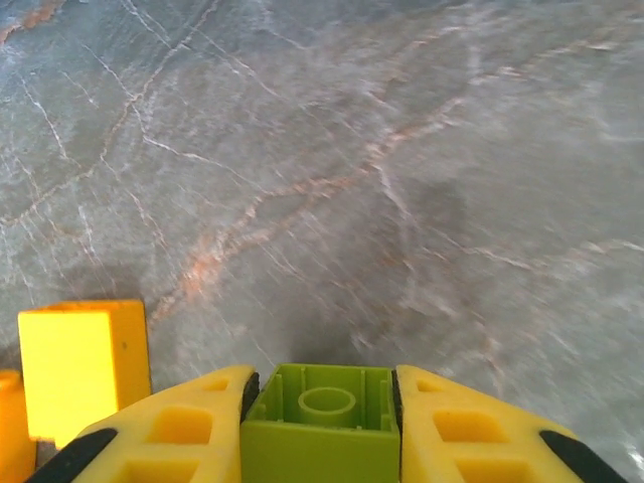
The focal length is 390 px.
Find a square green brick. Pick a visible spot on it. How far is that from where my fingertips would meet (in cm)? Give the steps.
Where the fingertips would meet: pixel (327, 386), depth ≈ 9.3 cm
Square green brick: pixel (336, 403), depth ≈ 8.7 cm
Ahead = object depth − fingertip depth = 8.7 − 9.3 = -0.6 cm
Right of the fingertips ≈ 0.2 cm
Down from the fingertips ≈ 0.1 cm
Total distance = √(ahead² + right² + down²) = √((-0.6)² + 0.2² + 0.1²) = 0.6 cm
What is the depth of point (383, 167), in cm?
10.7
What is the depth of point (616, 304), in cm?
9.7
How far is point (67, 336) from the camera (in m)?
0.112
